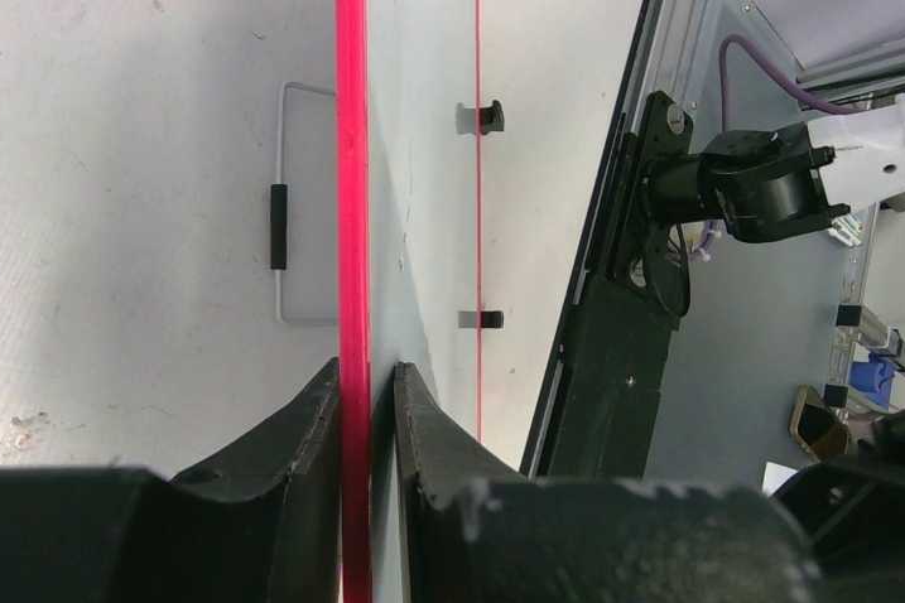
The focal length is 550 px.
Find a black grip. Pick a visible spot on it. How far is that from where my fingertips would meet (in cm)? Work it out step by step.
Where the fingertips would meet: pixel (371, 371), depth ~ 14.9 cm
Black grip: pixel (277, 188), depth ~ 34.0 cm
Forward = object depth - fingertip depth = 34.0 - 14.9 = 19.1 cm
Right of the fingertips ~ -6.6 cm
Down from the fingertips ~ -9.2 cm
Total distance = sqrt(forward**2 + right**2 + down**2) = sqrt(19.1**2 + (-6.6)**2 + (-9.2)**2) = 22.2 cm
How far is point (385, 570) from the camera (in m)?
0.118
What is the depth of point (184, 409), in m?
0.318
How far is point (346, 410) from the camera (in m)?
0.112
